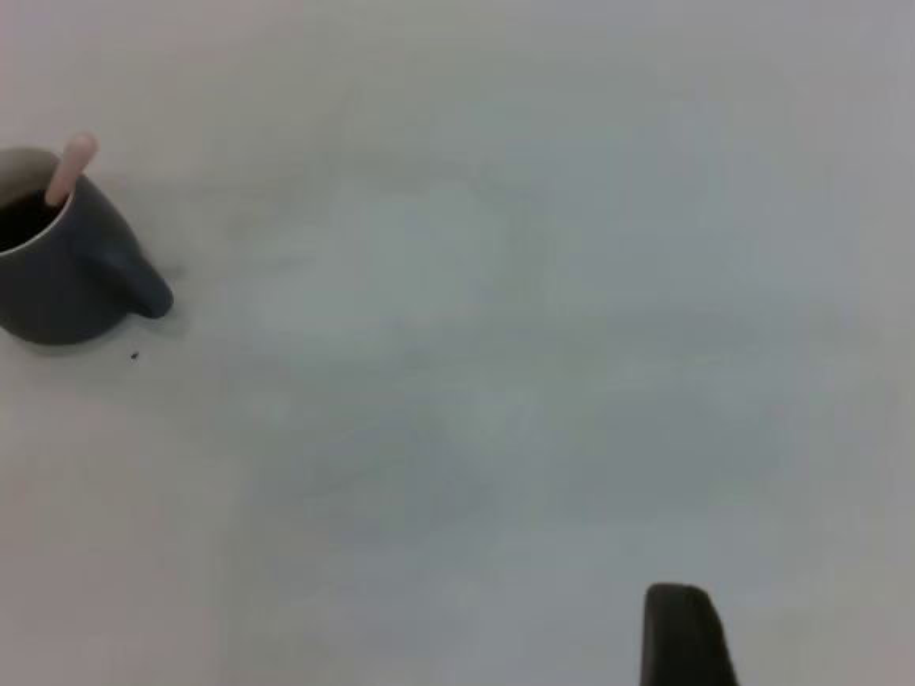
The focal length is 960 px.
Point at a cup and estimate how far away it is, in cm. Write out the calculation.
Pixel: (64, 285)
Edge pixels: (58, 159), (91, 337)
Apparent size = √((91 − 58)² + (337 − 159)²) = 181 px
Actual size ≈ 10.7 cm
Distance = focal length × actual size / apparent size = 960 × 10.7 / 181 = 56.8 cm
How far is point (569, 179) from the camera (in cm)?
60.9
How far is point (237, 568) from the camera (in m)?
0.496
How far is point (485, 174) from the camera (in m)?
0.615
